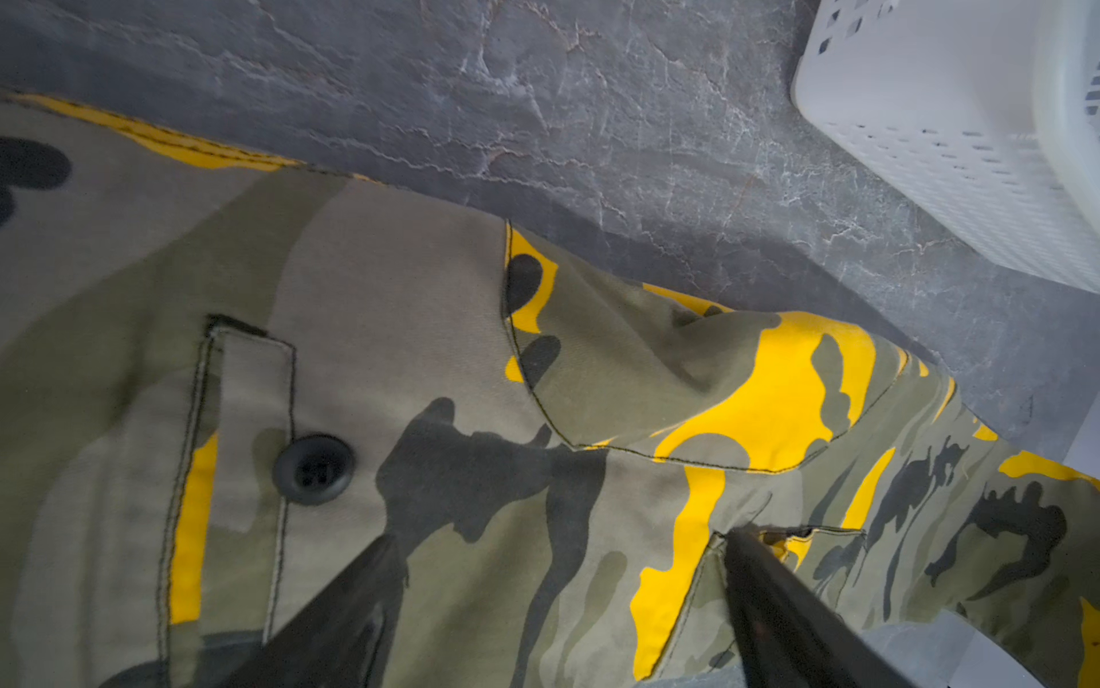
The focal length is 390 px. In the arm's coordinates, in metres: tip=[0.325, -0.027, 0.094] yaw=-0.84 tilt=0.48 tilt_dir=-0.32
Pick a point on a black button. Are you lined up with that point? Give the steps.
Black button: at (315, 464)
Spot straight below the gripper: (496, 464)
Gap right in the picture ≈ -0.053 m
Gap up in the picture ≈ 0.014 m
Picture right, in the arm's axes = (cos(yaw), sin(yaw)) = (cos(-0.84), sin(-0.84)) = (0.667, -0.745)
Picture up, in the arm's axes = (-sin(yaw), cos(yaw)) = (0.745, 0.667)
Move = gap right * picture right + gap up * picture up = -0.053 * (0.667, -0.745) + 0.014 * (0.745, 0.667) = (-0.025, 0.049) m
Target = tip + move = (0.325, -0.027) + (-0.025, 0.049) = (0.300, 0.022) m
Distance to move = sqrt((-0.025)^2 + 0.049^2) = 0.055 m
Lined up (within 0.02 m)? 0.055 >= 0.02, so no
